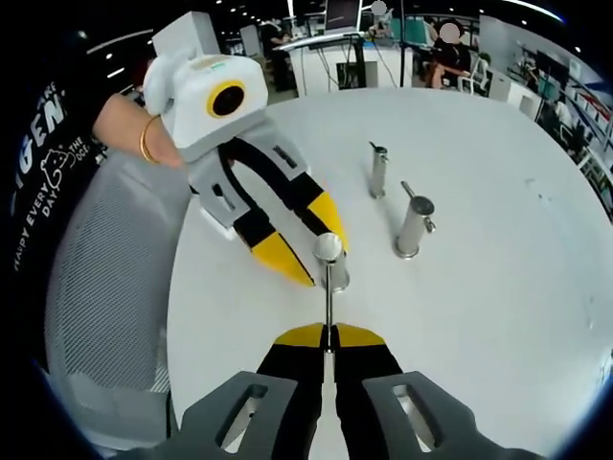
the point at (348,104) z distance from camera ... 39 cm
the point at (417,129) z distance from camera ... 30 cm
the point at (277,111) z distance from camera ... 42 cm
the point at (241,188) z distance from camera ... 14 cm
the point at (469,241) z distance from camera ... 18 cm
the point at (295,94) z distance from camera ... 246 cm
